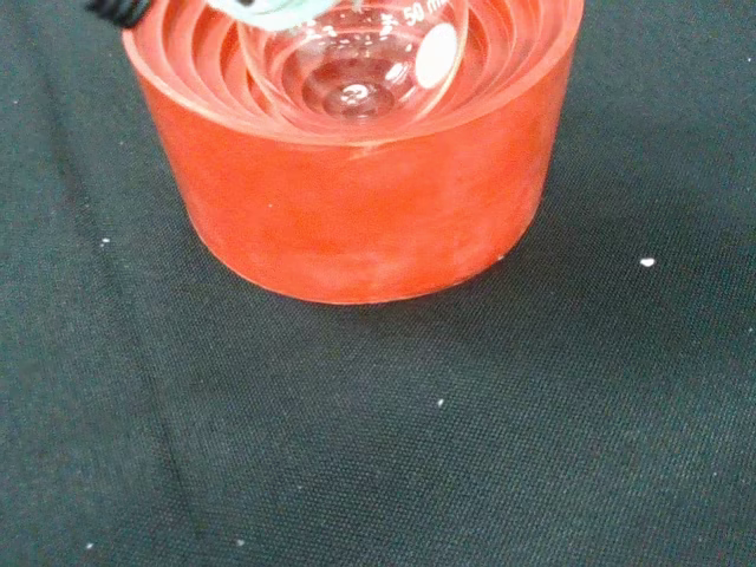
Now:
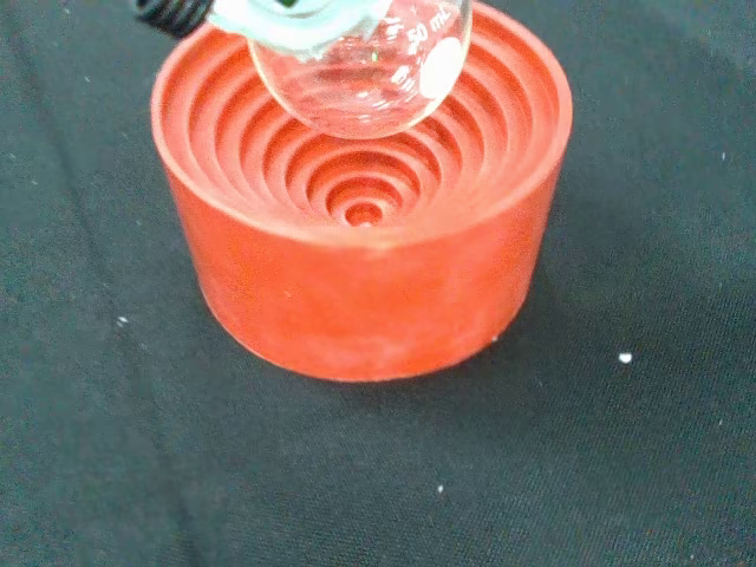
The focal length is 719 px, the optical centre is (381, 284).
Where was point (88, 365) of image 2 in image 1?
[67, 285]
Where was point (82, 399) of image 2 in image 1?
[61, 320]
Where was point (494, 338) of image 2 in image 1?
[500, 257]
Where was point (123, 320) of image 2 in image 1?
[105, 240]
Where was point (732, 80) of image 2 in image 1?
out of view
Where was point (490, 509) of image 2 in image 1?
[494, 425]
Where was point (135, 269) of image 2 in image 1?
[118, 189]
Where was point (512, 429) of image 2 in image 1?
[518, 343]
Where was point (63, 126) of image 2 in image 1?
[45, 48]
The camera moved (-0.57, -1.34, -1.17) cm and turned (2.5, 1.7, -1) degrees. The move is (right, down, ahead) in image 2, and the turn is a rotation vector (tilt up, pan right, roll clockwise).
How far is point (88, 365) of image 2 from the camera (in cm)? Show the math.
Match in image 1: (67, 285)
Lens distortion: small
Corrected for the turn = (67, 285) rotated by (-2.5, -1.7, 1) degrees = (41, 311)
Disparity in y = 311 - 365 = -54 px
Pixels from centre = 311 - 284 = 27 px
Depth = (focal length · move down - pixels from centre · move ahead) / disparity = (719 · (-1.34) - 27 · (-1.17)) / (-54) = (-963.46 - (-31.59)) / (-54) = -931.87 / (-54) = 17.3 cm
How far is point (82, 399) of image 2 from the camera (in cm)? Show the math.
Match in image 1: (61, 320)
Lens distortion: small
Corrected for the turn = (61, 320) rotated by (-2.5, -1.7, 1) degrees = (33, 346)
Disparity in y = 346 - 399 = -53 px
Pixels from centre = 346 - 284 = 62 px
Depth = (focal length · move down - pixels from centre · move ahead) / disparity = (719 · (-1.34) - 62 · (-1.17)) / (-53) = (-963.46 - (-72.54)) / (-53) = -890.92 / (-53) = 16.8 cm
